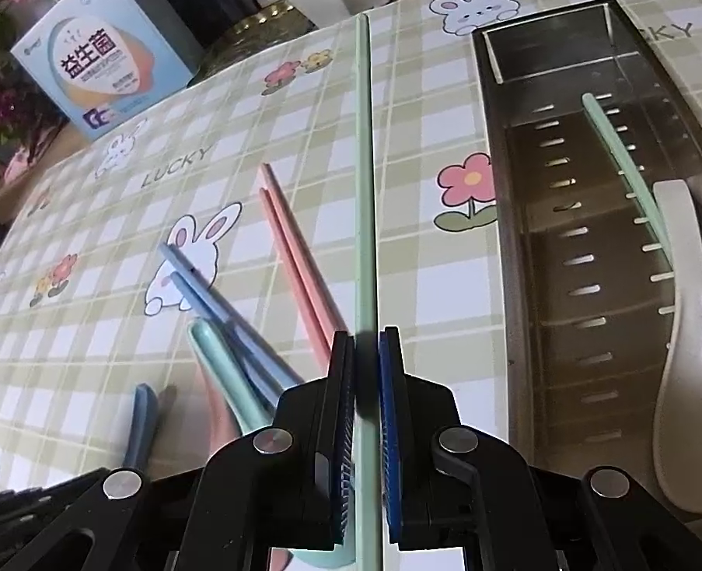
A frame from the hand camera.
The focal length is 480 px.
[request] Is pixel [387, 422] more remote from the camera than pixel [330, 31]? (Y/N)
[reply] N
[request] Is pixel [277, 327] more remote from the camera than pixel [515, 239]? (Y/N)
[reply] Y
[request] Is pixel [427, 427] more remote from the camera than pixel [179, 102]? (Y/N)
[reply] N
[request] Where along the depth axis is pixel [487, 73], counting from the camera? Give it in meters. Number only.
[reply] 0.235
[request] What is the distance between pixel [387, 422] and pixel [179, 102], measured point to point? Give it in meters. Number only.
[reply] 0.563
